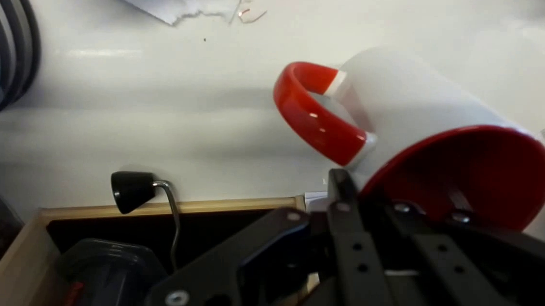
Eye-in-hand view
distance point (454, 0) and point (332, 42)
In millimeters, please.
Close to 88 mm.
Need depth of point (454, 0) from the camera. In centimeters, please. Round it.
Point (454, 0) sits about 24 cm away.
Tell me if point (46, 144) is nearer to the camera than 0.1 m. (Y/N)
N
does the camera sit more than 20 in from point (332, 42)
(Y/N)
N
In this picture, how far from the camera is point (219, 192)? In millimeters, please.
About 346 mm.
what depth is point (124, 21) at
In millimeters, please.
249 mm from the camera.
